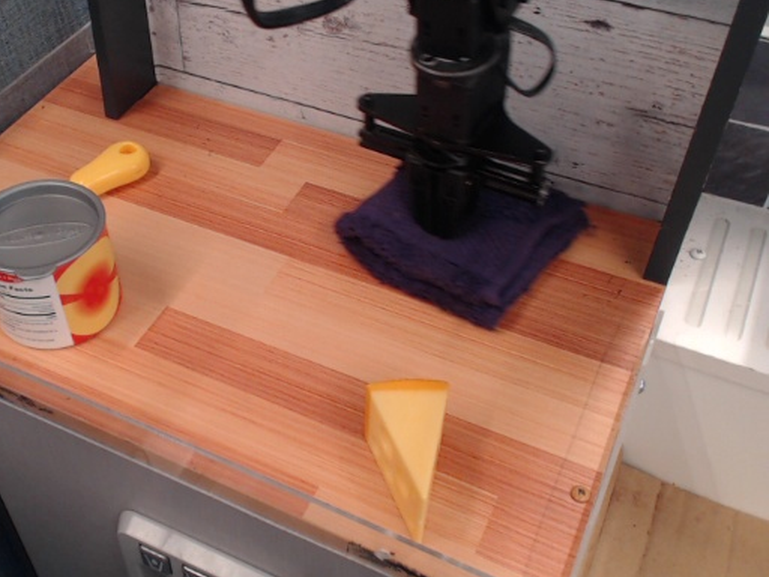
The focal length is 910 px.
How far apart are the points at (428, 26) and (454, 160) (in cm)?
7.9
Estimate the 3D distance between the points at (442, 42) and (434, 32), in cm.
0.6
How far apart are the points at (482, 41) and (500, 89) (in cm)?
4.6
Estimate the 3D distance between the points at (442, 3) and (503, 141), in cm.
7.8
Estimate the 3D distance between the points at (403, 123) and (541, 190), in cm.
7.5
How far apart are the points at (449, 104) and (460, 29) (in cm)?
4.0
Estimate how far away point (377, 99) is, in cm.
47.2
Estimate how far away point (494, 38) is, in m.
0.419
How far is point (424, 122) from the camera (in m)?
0.443
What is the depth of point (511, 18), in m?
0.408
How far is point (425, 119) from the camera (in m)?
0.441
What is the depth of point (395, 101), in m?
0.469
